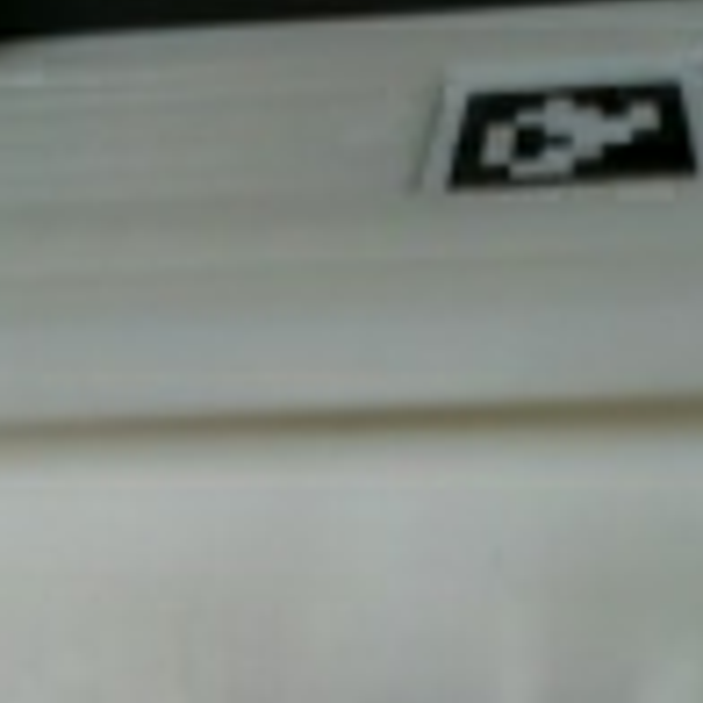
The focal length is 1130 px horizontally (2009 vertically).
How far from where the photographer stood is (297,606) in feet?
0.263

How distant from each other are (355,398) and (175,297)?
0.52 inches

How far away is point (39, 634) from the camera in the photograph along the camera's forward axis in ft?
0.279

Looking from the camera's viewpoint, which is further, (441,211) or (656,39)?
(656,39)

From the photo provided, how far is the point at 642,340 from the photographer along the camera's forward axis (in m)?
0.072

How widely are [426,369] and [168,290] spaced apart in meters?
0.019

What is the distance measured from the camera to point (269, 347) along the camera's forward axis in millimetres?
78

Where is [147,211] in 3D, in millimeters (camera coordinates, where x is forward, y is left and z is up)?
(86, 15, 6)

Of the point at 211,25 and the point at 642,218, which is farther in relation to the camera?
the point at 211,25

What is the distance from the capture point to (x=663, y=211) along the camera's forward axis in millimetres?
78

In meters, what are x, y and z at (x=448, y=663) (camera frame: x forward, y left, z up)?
(0.079, -0.007, -0.012)

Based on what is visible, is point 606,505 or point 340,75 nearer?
point 606,505

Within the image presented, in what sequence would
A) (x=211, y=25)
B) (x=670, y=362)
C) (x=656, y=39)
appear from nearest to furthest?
(x=670, y=362)
(x=656, y=39)
(x=211, y=25)

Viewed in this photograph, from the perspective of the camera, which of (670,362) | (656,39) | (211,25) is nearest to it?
(670,362)

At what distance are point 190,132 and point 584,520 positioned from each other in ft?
0.133

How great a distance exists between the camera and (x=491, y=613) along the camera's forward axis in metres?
0.077

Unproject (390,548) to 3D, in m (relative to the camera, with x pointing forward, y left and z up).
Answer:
(0.078, -0.003, -0.008)

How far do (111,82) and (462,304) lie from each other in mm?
49

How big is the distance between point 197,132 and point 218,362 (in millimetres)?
22

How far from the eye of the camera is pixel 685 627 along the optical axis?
0.074 metres

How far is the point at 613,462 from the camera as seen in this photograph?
0.073 meters

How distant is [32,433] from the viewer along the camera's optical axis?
82 millimetres
